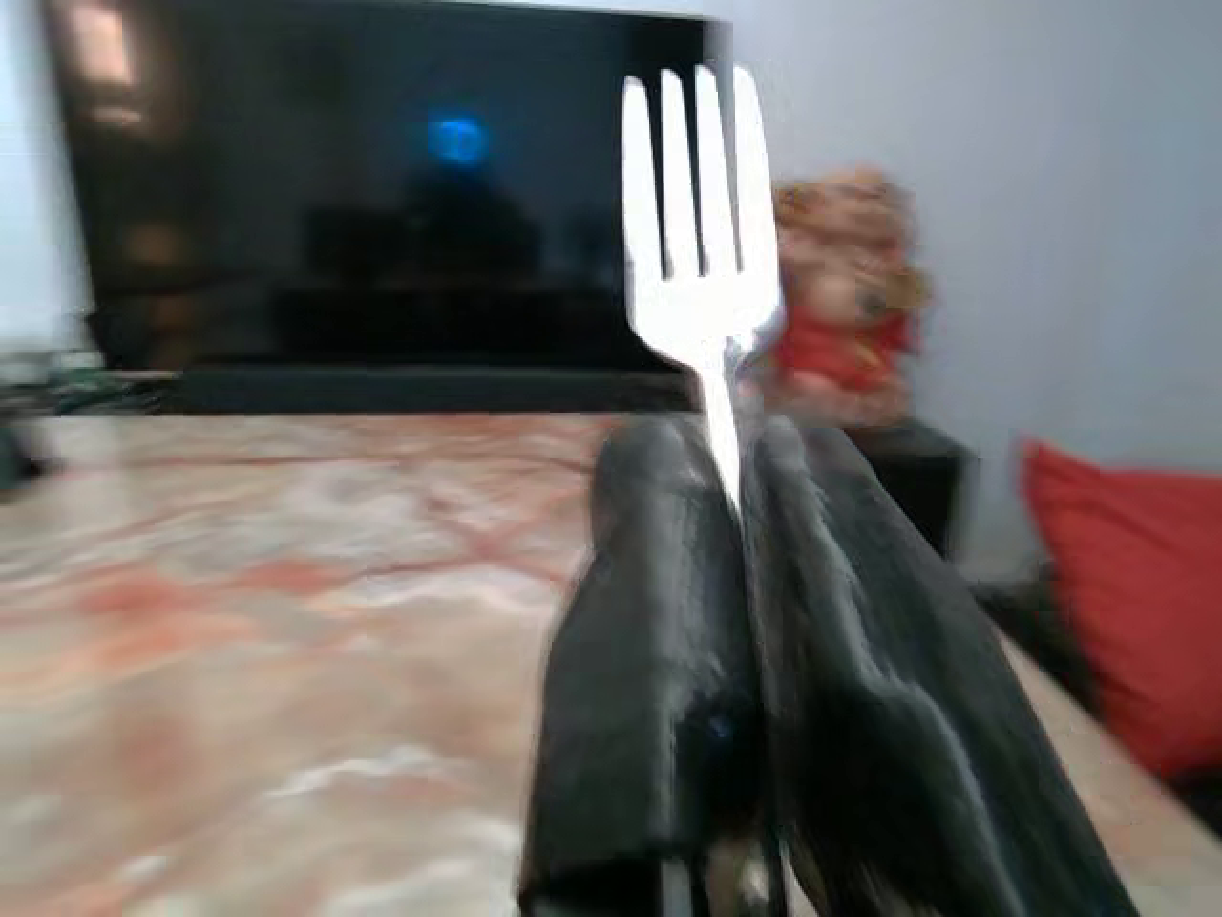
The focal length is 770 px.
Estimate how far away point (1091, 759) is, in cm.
33.9
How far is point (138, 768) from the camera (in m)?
0.330
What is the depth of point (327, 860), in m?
0.285
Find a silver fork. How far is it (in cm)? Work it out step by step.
Pixel: (711, 319)
Endpoints: (629, 295), (780, 286)
Size in pixels = √((780 - 629)² + (295 - 286)²) = 151 px
Actual size ≈ 2.3 cm
Depth = focal length × actual size / size in pixels = 770 × 2.3 / 151 = 11.7 cm
